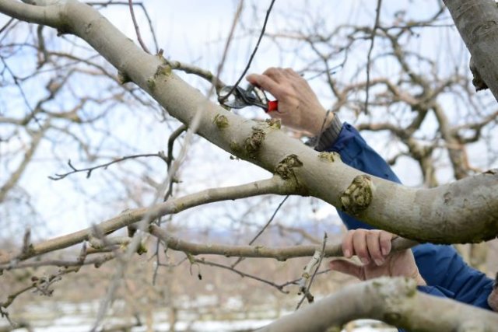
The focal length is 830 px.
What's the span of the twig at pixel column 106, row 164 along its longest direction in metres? About 0.21m.
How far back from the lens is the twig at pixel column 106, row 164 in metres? About 1.46m.
